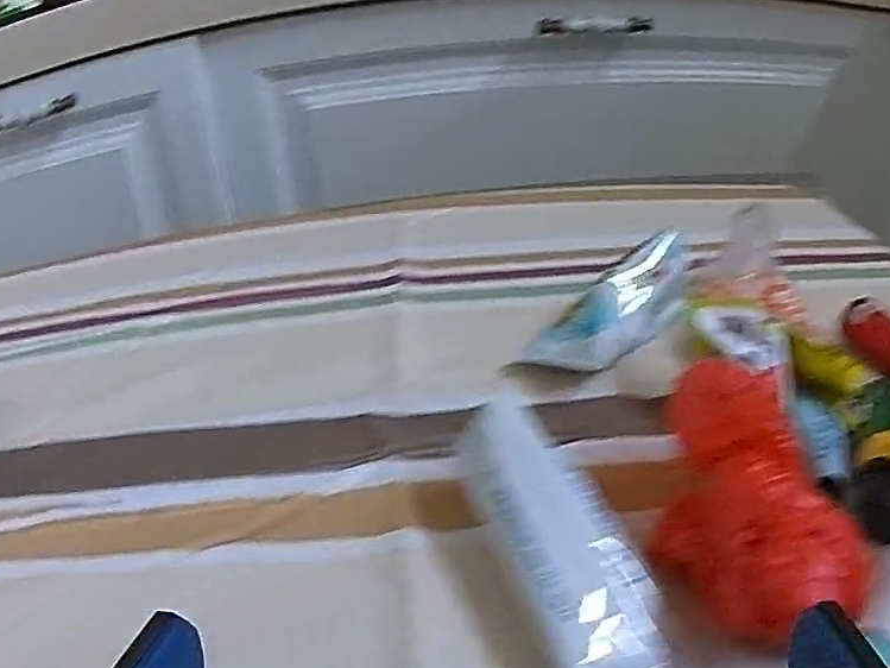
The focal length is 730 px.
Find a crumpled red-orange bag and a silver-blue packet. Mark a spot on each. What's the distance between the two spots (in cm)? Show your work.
Crumpled red-orange bag: at (746, 533), depth ≈ 17.4 cm
Silver-blue packet: at (614, 314), depth ≈ 29.0 cm
Offset in the image plane ≈ 7.2 cm
Depth offset = 29.0 − 17.4 = 11.6 cm
Distance = √(offset in the image plane² + depth offset²) = √(7.2² + 11.6²) = 13.7 cm
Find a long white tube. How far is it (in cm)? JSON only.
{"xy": [591, 641], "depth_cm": 17.5}
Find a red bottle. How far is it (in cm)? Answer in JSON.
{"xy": [888, 338], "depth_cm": 27.4}
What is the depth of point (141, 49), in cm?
59.2
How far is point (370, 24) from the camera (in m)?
0.631
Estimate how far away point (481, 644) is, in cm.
19.3
